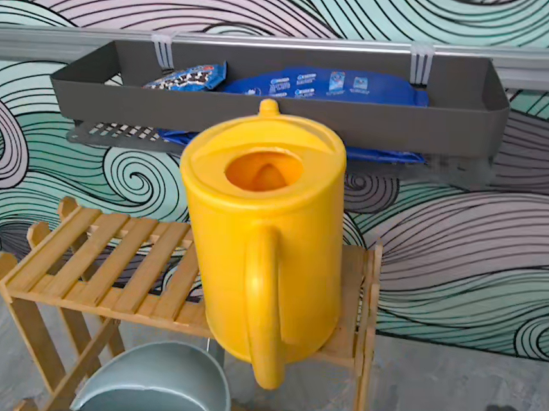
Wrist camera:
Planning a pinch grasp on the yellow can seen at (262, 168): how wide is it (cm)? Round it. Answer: 8 cm or so.
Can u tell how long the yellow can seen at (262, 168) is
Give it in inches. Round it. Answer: 6 in.
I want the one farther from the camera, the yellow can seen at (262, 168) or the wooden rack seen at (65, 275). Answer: It's the wooden rack.
